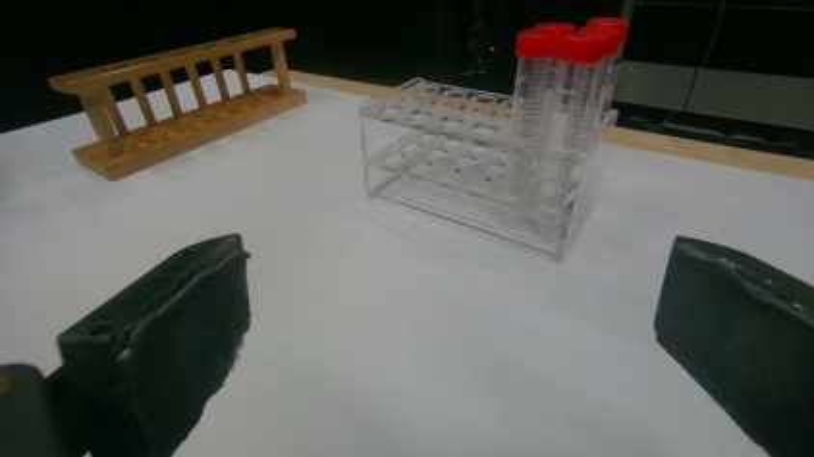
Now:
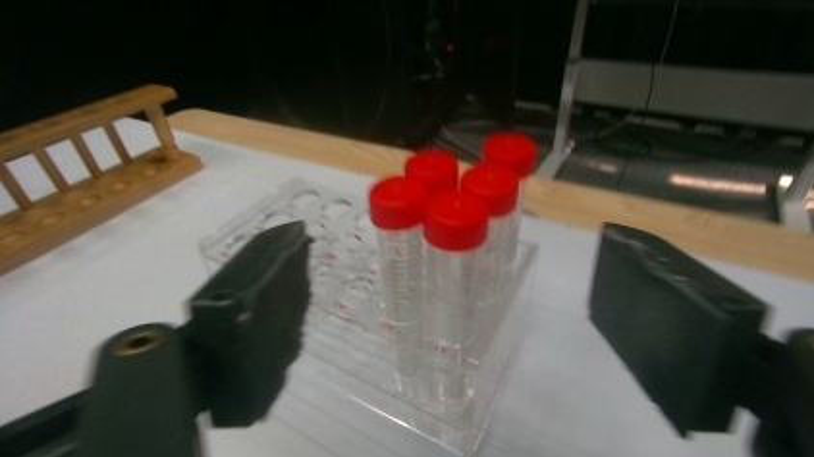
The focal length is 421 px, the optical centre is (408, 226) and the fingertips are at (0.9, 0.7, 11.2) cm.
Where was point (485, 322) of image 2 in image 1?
[588, 141]
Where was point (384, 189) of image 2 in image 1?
[527, 31]
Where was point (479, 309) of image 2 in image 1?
[586, 128]
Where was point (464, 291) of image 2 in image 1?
[581, 102]
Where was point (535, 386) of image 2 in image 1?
[604, 230]
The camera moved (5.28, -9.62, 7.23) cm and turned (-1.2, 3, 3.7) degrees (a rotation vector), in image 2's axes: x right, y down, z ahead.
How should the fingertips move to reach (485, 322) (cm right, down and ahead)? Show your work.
Same point in image 1: (588, 141)
Lens distortion: small
Without the rotation = (588, 141) rotated by (1.2, -3, -3.7) degrees = (557, 123)
Parallax in y = 123 - 322 = -199 px
Pixels from centre = 123 - 226 = -103 px
Depth = (focal length × move down - pixels from centre × move ahead) / parallax = (421 × (-9.62) - (-103) × 7.23) / (-199) = (-4050.02 - (-744.69)) / (-199) = -3305.33 / (-199) = 16.6 cm
Right of the camera = (x - centre x) × depth / focal length = (485 - 408) × 16.6 / 421 = 3.0 cm
Down from the camera = (y - centre y) × depth / focal length = (322 - 226) × 16.6 / 421 = 3.8 cm
Offset = (right, down, depth) - fingertips = (3.0, 3.8, 16.6) - (0.9, 0.7, 11.2) = (2.1, 3.1, 5.4) cm
Would the fingertips close on that exact spot? no
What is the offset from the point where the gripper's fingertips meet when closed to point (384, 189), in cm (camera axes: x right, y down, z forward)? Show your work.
Same point in image 1: (527, 31)
Lens distortion: small
Without the rotation = (527, 31) rotated by (1.2, -3, -3.7) degrees = (492, 16)
Parallax in y = 16 - 189 = -173 px
Pixels from centre = 16 - 226 = -210 px
Depth = (focal length × move down - pixels from centre × move ahead) / parallax = (421 × (-9.62) - (-210) × 7.23) / (-173) = (-4050.02 - (-1518.3)) / (-173) = -2531.72 / (-173) = 14.6 cm
Right of the camera = (x - centre x) × depth / focal length = (384 - 408) × 14.6 / 421 = -0.8 cm
Down from the camera = (y - centre y) × depth / focal length = (189 - 226) × 14.6 / 421 = -1.3 cm
Offset = (right, down, depth) - fingertips = (-0.8, -1.3, 14.6) - (0.9, 0.7, 11.2) = (-1.7, -2.0, 3.4) cm
Would the fingertips close on that exact spot? no
